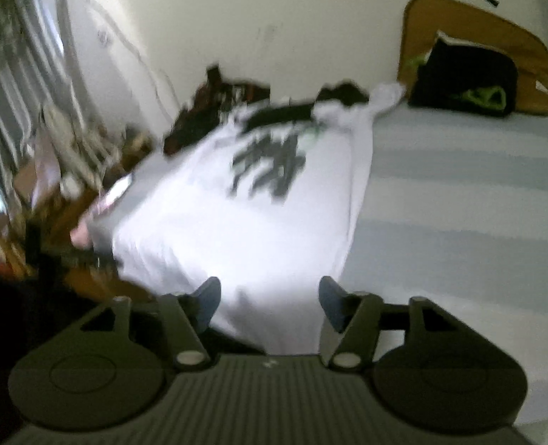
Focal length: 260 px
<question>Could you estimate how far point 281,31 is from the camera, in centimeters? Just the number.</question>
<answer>51.0</answer>
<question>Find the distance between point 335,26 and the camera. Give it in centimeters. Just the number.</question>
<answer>44.2</answer>
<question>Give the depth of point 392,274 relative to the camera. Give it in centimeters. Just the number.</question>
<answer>20.7</answer>
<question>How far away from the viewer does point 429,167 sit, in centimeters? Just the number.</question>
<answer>26.5</answer>
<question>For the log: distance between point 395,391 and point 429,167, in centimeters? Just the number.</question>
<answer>29.1</answer>
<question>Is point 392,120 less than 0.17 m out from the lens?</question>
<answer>no</answer>
